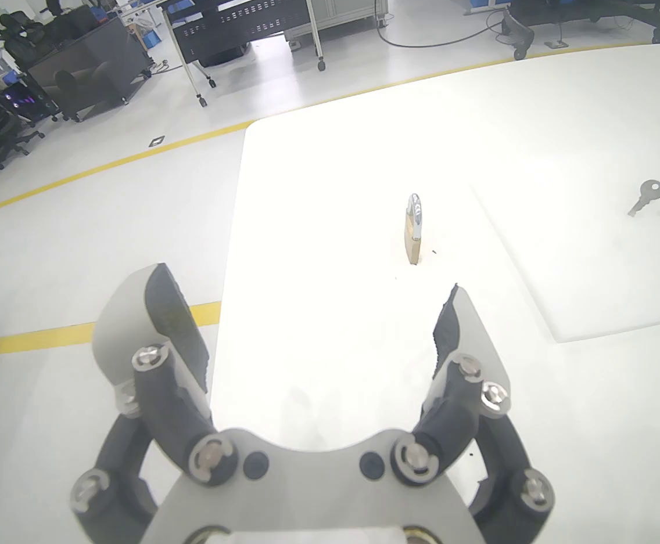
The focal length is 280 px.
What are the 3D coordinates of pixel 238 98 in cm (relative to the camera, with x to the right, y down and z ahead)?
(-78.9, -150.0, 233.6)

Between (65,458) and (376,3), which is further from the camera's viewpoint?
(376,3)

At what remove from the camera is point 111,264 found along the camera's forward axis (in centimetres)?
146.8

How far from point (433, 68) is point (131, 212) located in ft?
7.473

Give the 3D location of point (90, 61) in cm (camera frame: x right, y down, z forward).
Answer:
(-263.2, -232.0, 273.6)

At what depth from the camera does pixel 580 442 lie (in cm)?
17.6

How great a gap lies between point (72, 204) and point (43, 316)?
106.6 centimetres

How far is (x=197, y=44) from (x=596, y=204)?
295.8cm

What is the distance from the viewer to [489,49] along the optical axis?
6.406 ft

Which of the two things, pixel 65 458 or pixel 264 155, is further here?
pixel 65 458

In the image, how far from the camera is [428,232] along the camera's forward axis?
29.2cm

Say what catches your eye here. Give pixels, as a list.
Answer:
- key (646, 195)
- padlock (413, 230)

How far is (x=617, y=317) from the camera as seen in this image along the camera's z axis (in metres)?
0.212

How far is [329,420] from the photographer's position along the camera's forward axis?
0.690 ft

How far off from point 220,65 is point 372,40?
5.603 ft

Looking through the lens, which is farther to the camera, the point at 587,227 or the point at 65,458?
the point at 65,458

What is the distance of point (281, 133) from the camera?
0.463 meters

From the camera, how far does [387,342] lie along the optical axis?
236mm
